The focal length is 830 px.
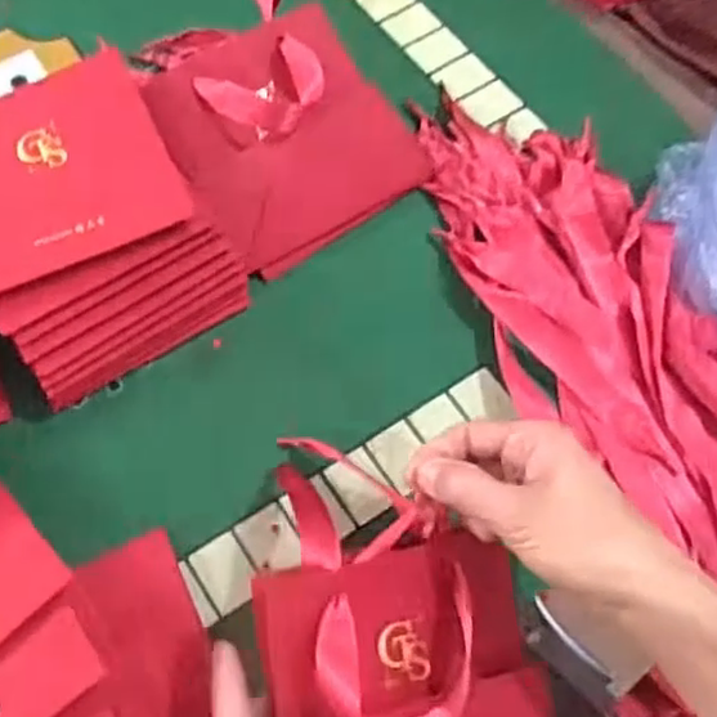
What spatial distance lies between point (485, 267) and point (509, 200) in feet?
0.145

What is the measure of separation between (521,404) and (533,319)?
5.9 centimetres

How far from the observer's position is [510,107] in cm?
61.0

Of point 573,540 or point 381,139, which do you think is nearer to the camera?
point 573,540

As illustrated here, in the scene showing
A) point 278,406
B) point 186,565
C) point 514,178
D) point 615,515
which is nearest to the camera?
point 615,515

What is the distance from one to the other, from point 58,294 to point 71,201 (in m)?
0.058

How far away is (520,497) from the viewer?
39.1 cm

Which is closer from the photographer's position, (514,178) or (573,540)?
(573,540)

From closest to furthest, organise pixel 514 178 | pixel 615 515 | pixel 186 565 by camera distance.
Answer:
pixel 615 515, pixel 186 565, pixel 514 178

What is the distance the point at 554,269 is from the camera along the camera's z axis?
21.38 inches

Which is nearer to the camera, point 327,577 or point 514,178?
point 327,577

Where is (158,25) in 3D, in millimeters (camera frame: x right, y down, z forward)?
(-157, -262, 641)

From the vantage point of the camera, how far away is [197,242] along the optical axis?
0.494m

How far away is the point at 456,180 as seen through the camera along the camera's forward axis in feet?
1.867

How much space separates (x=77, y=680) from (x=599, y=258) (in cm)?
38.5

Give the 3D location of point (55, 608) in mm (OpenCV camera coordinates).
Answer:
(-154, 127, 408)

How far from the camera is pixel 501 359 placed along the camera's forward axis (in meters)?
0.521

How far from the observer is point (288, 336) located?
0.613 meters

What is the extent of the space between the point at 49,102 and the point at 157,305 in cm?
14.9

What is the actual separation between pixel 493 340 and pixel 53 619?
0.974 ft

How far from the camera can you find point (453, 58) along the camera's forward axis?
62.8 centimetres

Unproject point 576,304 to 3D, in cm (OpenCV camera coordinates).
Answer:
(13.3, -3.4, 53.9)

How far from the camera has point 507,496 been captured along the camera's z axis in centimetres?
39.2
